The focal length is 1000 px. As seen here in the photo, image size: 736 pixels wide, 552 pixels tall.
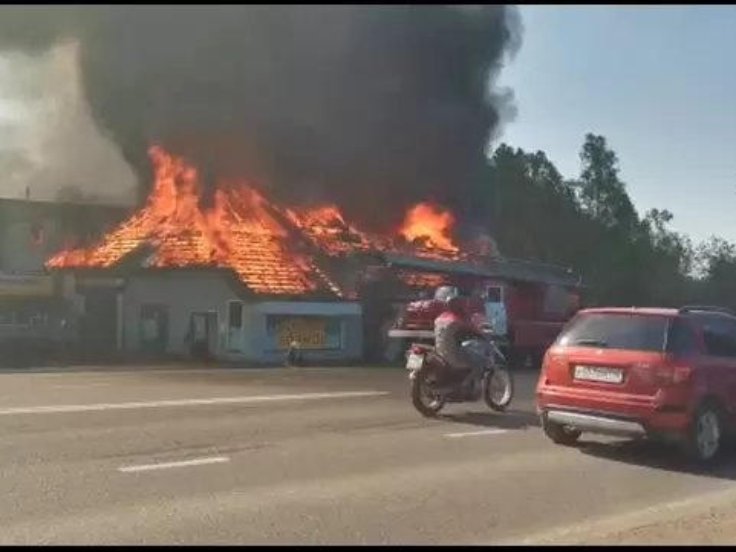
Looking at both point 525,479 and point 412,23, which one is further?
point 412,23

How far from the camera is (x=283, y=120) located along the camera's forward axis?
3717 cm

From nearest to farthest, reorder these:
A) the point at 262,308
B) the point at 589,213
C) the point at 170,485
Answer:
the point at 170,485
the point at 262,308
the point at 589,213

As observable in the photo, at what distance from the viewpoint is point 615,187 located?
222 ft

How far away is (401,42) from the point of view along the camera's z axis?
128 ft

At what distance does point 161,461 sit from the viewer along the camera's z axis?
9.01 metres

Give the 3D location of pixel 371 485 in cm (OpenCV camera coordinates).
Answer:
(2, 173, 826)

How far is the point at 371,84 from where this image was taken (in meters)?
38.7

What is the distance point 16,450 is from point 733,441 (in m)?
7.84

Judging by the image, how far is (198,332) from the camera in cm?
3432

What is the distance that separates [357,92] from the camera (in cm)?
3840

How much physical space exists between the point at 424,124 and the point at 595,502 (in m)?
32.7

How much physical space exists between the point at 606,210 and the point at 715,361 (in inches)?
2297

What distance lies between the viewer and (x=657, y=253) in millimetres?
62775

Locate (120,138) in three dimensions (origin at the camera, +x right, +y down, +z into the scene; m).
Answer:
(-9.61, -5.34, 38.43)

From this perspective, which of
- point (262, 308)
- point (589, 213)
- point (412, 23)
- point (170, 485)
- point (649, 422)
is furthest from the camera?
point (589, 213)

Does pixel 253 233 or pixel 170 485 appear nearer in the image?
pixel 170 485

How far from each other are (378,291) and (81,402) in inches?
825

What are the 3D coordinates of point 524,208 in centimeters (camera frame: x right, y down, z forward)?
(938, -405, 6083)

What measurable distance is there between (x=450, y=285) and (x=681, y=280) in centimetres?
3135

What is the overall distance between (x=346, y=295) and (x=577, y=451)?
24.5m

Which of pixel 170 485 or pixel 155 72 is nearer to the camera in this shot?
pixel 170 485

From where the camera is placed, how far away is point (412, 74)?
129 ft
